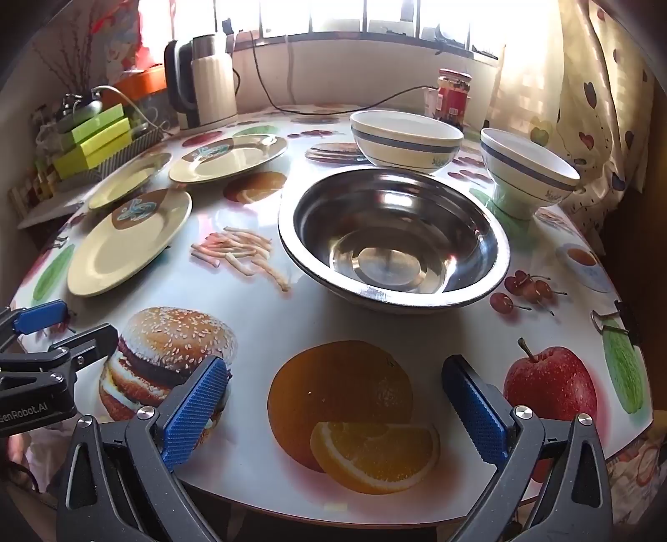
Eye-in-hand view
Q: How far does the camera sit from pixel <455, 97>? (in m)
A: 0.343m.
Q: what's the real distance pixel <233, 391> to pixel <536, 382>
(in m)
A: 0.161m.
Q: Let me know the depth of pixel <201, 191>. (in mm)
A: 236mm.
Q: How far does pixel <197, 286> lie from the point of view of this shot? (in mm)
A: 150mm.
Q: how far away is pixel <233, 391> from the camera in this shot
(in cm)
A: 10.7cm.
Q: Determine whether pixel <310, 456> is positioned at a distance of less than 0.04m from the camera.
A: Nope.
